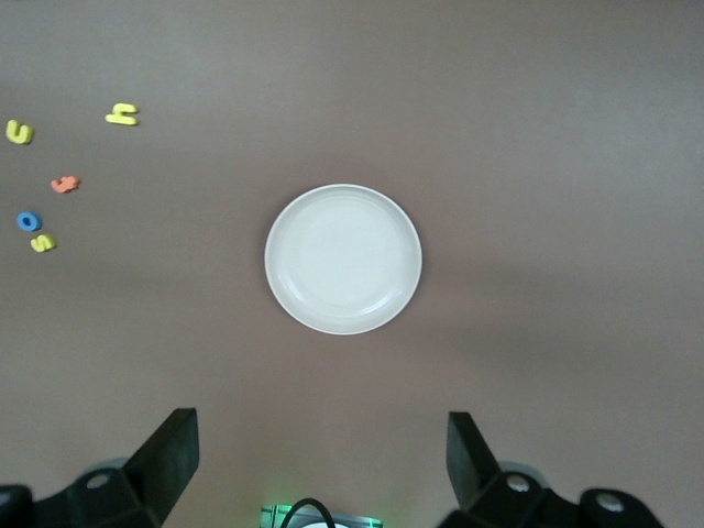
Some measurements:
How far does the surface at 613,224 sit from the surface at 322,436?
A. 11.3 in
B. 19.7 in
B.
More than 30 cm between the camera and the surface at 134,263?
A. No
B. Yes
B.
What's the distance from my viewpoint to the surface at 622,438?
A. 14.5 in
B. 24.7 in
B.
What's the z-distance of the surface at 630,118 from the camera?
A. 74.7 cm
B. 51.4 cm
B.
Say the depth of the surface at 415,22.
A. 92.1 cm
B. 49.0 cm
B.
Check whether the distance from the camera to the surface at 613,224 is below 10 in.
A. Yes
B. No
B.
